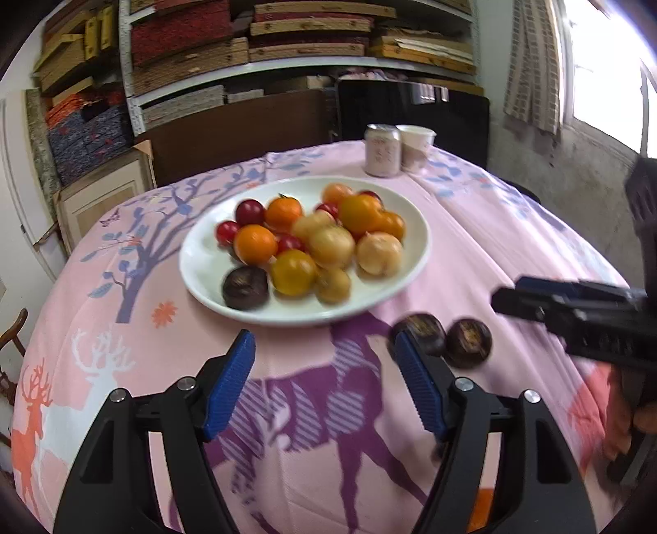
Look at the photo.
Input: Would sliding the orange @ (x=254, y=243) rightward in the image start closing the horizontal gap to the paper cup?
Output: yes
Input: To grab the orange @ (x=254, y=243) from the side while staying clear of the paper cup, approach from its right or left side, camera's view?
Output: left
